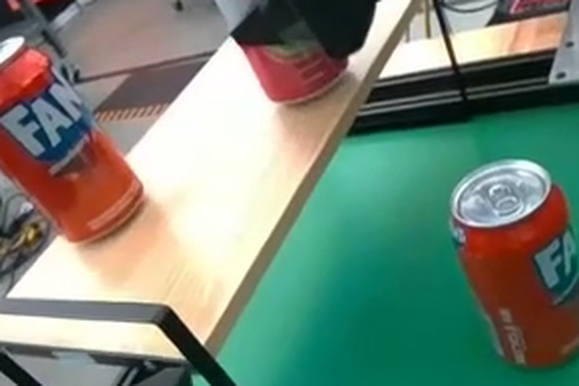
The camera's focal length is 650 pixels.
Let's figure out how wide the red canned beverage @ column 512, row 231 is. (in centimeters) ~6.1 centimeters
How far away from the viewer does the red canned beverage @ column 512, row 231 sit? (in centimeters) ~33.5 centimeters
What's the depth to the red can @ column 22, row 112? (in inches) ~14.4 inches
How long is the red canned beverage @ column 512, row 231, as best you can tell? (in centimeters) ~12.8 centimeters
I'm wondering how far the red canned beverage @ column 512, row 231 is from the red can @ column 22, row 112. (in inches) ~11.1 inches
